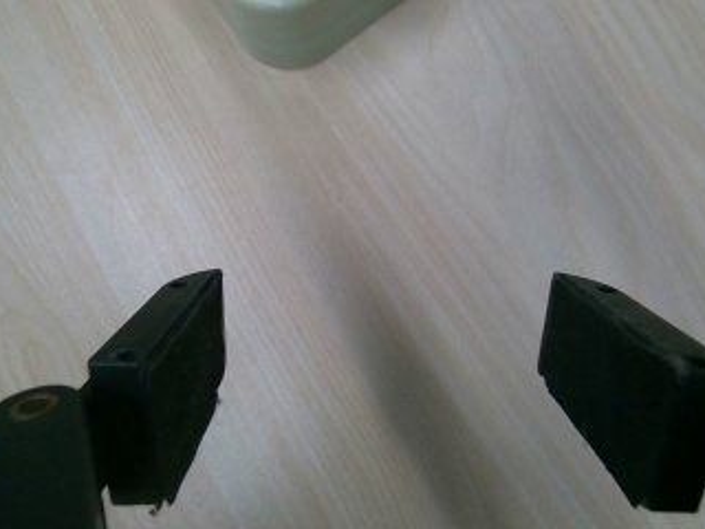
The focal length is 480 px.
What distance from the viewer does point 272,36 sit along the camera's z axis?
0.145 metres

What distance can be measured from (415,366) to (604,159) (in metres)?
0.092

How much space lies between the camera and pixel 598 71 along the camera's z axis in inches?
6.29

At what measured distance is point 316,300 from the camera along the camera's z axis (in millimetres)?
159

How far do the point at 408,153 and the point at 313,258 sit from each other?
4.7 centimetres

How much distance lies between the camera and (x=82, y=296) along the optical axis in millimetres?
162

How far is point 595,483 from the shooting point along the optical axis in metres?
0.154

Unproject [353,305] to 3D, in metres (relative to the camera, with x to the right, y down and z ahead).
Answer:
(0.000, 0.013, 0.159)

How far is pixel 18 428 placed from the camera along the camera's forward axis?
5.8 centimetres

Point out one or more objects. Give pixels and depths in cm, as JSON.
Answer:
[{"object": "dish", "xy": [305, 29], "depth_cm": 14.3}]

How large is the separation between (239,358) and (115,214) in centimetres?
6.6

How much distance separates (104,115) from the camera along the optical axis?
0.541 ft

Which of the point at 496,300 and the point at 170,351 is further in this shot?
the point at 496,300

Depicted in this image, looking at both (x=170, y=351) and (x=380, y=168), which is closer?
(x=170, y=351)

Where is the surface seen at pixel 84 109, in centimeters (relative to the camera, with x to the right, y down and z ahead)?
(-9.5, -5.5, 16.5)

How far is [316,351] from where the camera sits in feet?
0.519

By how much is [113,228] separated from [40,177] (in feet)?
0.108
